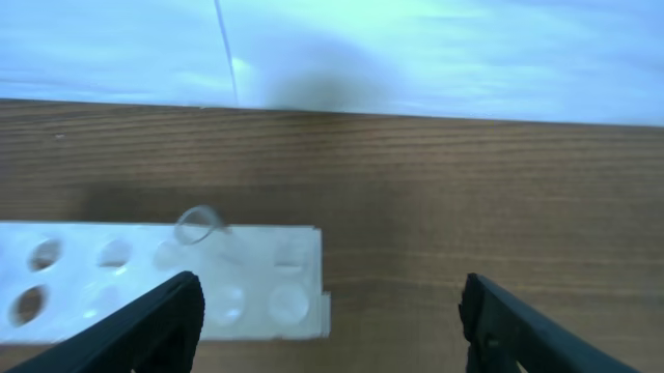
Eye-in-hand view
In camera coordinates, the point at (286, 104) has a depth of 325 mm.
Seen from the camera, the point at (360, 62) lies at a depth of 281 mm.
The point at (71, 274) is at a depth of 163 mm.
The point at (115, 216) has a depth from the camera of 268 mm.
